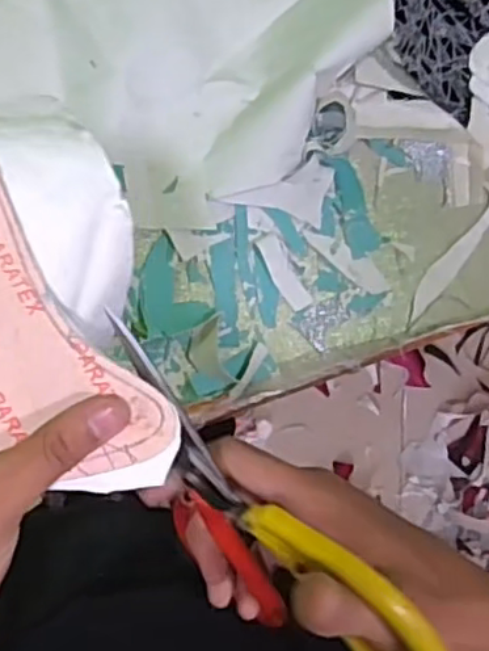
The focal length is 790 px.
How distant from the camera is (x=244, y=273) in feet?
2.273

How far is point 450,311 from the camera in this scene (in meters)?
0.726

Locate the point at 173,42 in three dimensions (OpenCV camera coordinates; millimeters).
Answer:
(-61, -242, 674)

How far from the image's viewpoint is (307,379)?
2.310 ft

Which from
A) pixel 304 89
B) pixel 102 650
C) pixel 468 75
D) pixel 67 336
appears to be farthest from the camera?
pixel 468 75

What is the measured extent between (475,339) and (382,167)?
0.914 metres

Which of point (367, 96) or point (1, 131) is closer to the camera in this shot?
point (1, 131)

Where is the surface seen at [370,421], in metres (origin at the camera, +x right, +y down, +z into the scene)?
(0.236, 0.183, 1.510)

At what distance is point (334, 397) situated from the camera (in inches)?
58.88

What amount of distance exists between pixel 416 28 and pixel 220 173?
0.226 m

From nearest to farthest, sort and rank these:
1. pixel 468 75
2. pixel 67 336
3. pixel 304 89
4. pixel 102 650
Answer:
pixel 67 336
pixel 102 650
pixel 304 89
pixel 468 75

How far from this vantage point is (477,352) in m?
1.572

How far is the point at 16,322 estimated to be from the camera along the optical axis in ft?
0.977

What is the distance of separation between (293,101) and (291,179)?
63 mm

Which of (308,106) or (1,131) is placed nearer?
(1,131)

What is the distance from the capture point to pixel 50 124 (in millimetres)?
322

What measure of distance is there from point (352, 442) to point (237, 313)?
2.847ft

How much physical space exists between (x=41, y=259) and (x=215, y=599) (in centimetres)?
18.5

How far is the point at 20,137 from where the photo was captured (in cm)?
31.2

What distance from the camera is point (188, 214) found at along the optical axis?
677 mm

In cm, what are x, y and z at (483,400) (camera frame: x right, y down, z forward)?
(46.0, 14.7, 156.5)

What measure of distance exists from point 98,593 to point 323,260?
0.376 m

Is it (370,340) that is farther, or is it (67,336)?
(370,340)
